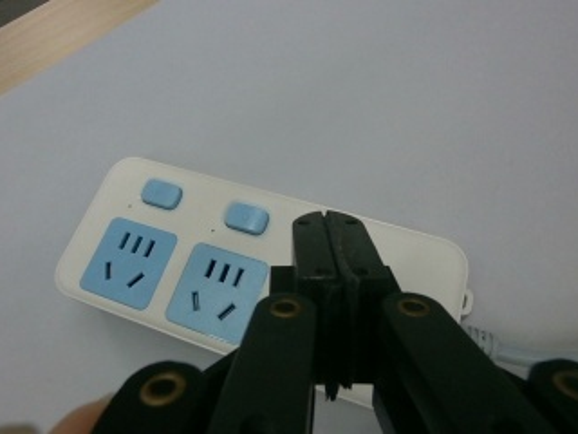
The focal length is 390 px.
distance from camera to the power strip at <261, 263>: 16.3 cm
range to the spot at <378, 384>: 7.7 cm
Euclidean the spot at <378, 384>–the spot at <224, 96>: 20.2 cm
